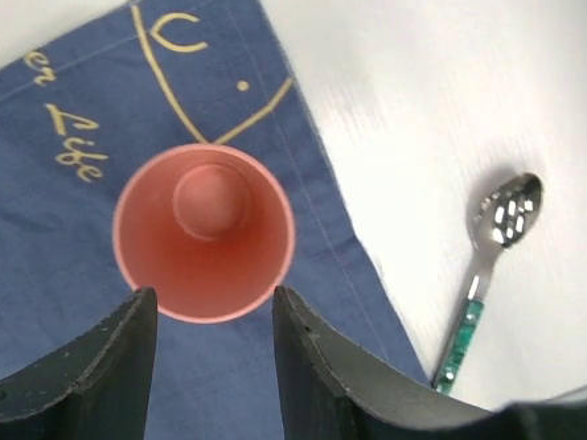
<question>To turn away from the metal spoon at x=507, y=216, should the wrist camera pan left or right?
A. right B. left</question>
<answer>B</answer>
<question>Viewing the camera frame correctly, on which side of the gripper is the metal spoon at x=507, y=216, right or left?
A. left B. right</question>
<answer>B</answer>
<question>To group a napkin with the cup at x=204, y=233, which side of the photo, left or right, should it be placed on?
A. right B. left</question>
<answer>B</answer>
